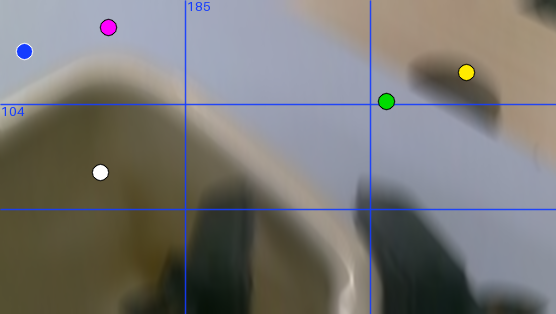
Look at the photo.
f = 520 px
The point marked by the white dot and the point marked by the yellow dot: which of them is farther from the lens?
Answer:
Seen from the camera, of the point marked by the white dot and the point marked by the yellow dot the further one is the point marked by the yellow dot.
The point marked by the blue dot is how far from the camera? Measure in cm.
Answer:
Looking through the camera, the point marked by the blue dot is about 24.9 cm away.
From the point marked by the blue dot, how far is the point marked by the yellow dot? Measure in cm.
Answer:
As the crow flies, the point marked by the blue dot to the point marked by the yellow dot is 22.0 cm.
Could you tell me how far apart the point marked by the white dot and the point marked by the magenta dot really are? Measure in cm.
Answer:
The distance from the point marked by the white dot to the point marked by the magenta dot is 16.2 cm.
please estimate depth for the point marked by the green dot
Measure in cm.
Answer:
Looking through the camera, the point marked by the green dot is about 23.4 cm away.
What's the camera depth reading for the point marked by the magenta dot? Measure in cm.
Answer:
Judging by eye, the point marked by the magenta dot is 25.7 cm from the camera.
